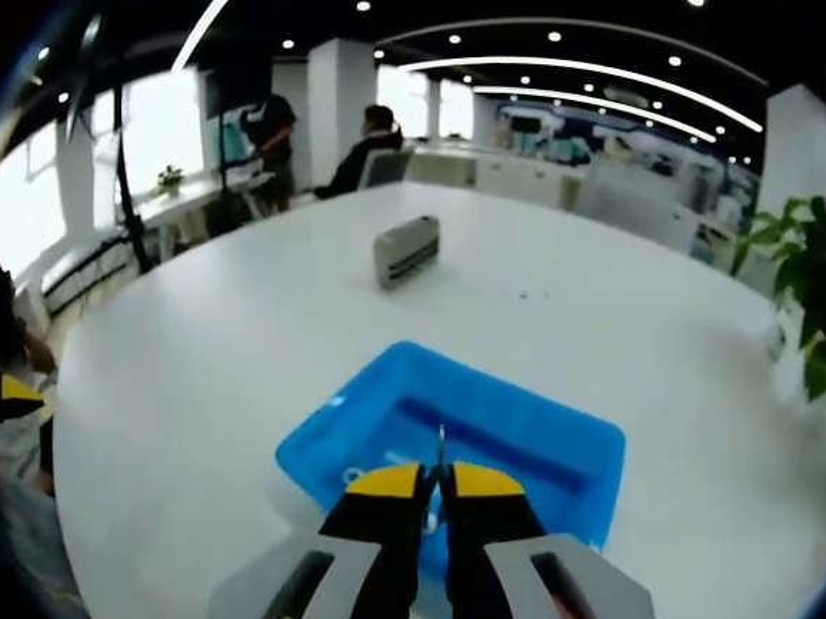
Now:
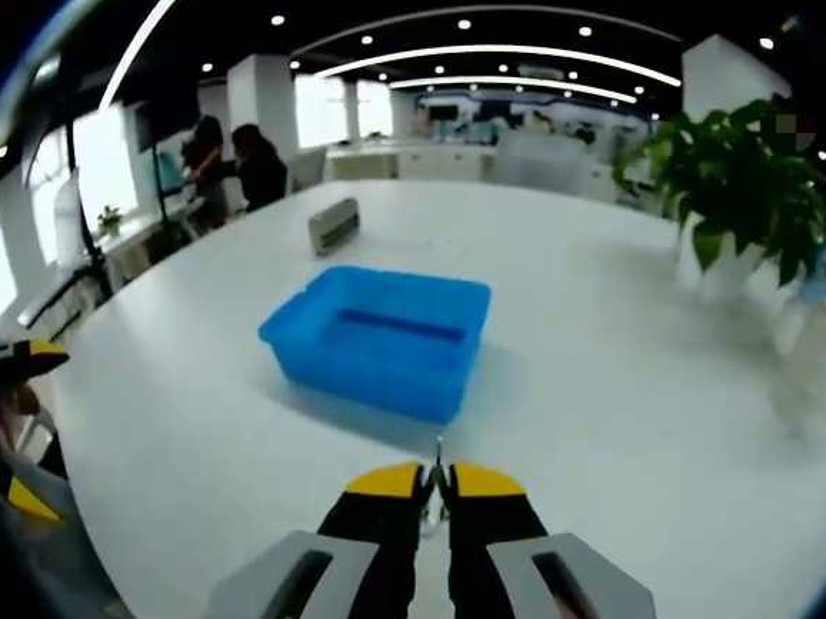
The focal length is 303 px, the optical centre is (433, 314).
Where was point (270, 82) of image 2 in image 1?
[353, 68]
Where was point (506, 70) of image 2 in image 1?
[592, 90]
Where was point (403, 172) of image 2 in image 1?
[481, 179]
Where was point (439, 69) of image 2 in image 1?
[525, 79]
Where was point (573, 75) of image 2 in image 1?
[658, 104]
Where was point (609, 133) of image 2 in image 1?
[687, 171]
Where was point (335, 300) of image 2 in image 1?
[396, 388]
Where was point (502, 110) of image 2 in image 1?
[584, 131]
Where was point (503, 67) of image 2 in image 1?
[589, 87]
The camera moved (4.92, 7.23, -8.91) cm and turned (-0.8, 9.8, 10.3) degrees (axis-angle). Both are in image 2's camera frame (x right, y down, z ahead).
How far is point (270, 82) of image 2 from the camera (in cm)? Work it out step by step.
Same point in image 1: (353, 68)
Lens distortion: too large to triangulate
Estimated depth ~ 253.1 cm
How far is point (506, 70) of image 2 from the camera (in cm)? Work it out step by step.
Same point in image 1: (592, 90)
Lens distortion: too large to triangulate
Estimated depth ~ 383.6 cm
